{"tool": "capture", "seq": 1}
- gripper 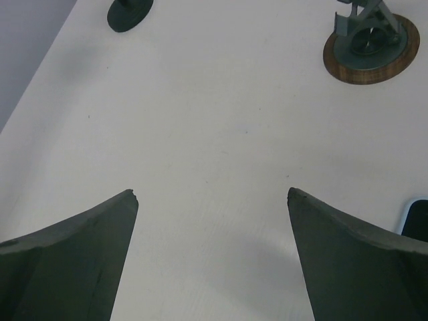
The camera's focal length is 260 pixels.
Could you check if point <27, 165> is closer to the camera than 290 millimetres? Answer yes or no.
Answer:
no
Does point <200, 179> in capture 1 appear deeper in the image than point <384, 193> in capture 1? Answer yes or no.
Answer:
yes
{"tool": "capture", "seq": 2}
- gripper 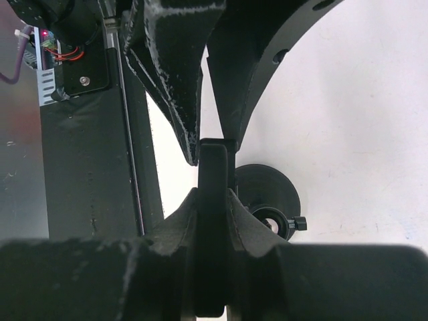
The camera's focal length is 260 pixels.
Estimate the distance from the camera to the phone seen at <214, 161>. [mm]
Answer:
117 millimetres
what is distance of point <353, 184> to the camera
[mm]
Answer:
335 millimetres
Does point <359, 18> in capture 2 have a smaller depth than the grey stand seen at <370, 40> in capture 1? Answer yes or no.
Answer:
no
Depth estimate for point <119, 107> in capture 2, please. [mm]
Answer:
379 millimetres
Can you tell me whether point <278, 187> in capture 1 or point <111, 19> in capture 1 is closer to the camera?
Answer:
point <278, 187> in capture 1
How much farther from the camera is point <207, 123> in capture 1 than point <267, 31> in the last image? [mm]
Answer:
248 millimetres
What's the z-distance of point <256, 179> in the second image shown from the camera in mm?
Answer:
338 millimetres
